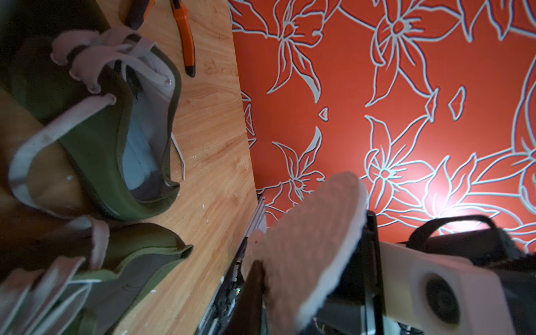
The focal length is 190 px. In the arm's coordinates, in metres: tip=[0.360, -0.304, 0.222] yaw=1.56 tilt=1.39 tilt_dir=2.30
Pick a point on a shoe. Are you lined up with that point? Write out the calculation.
Shoe: pixel (75, 280)
Going straight down, the gripper lands at: (94, 256)
Gap right in the image ≈ -0.013 m
Gap up in the image ≈ -0.009 m
Image right, in the arm's axes = (cos(yaw), sin(yaw)) = (cos(1.56), sin(1.56)) = (0.011, 1.000)
Image up, in the arm's axes = (-sin(yaw), cos(yaw)) = (-1.000, 0.011)
Move = gap right · image right + gap up · image up = -0.013 · (0.011, 1.000) + (-0.009) · (-1.000, 0.011) = (0.009, -0.013) m
Goal = tip + move = (0.360, -0.304) + (0.009, -0.013) = (0.369, -0.317) m
Distance to move = √(0.009² + (-0.013)²) = 0.016 m
Lined up (within 0.02 m)? 0.016 < 0.02, so yes
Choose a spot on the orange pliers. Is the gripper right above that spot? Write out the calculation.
Orange pliers: pixel (140, 12)
Going straight down, the gripper lands at: (94, 256)
Gap right in the image ≈ 0.038 m
Gap up in the image ≈ 0.256 m
Image right, in the arm's axes = (cos(yaw), sin(yaw)) = (cos(1.56), sin(1.56)) = (0.011, 1.000)
Image up, in the arm's axes = (-sin(yaw), cos(yaw)) = (-1.000, 0.011)
Move = gap right · image right + gap up · image up = 0.038 · (0.011, 1.000) + 0.256 · (-1.000, 0.011) = (-0.256, 0.041) m
Goal = tip + move = (0.360, -0.304) + (-0.256, 0.041) = (0.104, -0.263) m
Distance to move = √((-0.256)² + 0.041²) = 0.259 m
Lined up (within 0.02 m)? 0.259 ≥ 0.02, so no
